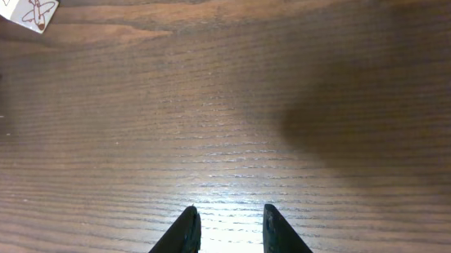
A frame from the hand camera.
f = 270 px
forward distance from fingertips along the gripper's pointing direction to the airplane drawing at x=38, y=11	15.3 cm
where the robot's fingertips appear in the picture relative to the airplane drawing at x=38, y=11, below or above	below
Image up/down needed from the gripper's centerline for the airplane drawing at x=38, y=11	up
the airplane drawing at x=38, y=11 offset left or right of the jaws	left: 14.7 cm
